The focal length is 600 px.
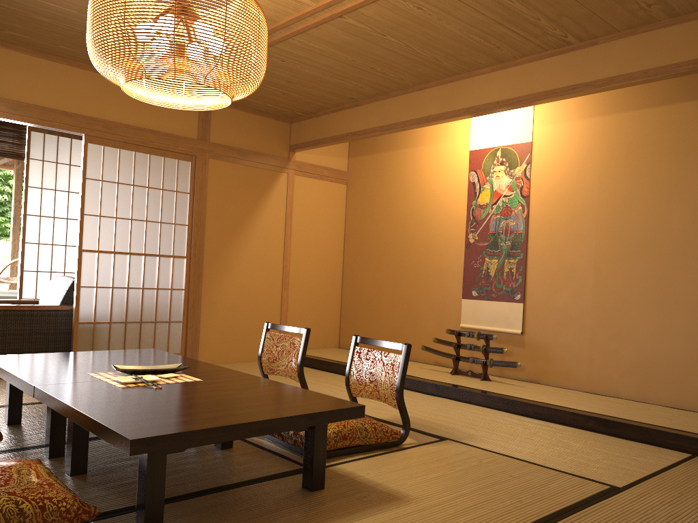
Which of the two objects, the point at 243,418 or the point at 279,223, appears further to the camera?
the point at 279,223

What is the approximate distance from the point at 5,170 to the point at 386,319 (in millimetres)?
16053

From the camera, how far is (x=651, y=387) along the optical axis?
4332 millimetres

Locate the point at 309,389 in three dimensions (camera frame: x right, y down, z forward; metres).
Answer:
(-0.31, 0.90, 4.72)

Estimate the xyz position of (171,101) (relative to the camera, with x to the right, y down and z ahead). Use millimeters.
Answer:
(-887, -858, 3017)

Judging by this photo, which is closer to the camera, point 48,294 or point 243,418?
point 243,418

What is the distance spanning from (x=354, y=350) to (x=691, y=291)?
2.43 meters

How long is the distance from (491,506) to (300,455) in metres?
0.97

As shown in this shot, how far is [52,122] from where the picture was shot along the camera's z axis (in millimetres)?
4711

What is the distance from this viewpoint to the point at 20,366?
303 cm

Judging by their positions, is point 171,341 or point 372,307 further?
point 171,341

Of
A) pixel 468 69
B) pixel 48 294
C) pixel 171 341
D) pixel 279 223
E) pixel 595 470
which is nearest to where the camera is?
pixel 595 470

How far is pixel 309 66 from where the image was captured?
15.3 feet

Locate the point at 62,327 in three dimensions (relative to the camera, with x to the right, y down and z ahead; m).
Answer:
(-2.44, 0.46, 5.14)

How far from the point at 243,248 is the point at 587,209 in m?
3.15

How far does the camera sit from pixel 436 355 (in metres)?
5.78

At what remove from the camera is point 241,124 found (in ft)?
19.3

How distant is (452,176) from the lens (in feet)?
18.8

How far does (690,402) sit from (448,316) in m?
2.15

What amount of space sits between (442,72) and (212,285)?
9.24 feet

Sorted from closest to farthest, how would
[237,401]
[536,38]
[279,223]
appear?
[237,401] → [536,38] → [279,223]

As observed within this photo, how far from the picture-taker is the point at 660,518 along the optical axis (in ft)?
7.75

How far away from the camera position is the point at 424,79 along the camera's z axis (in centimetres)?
483
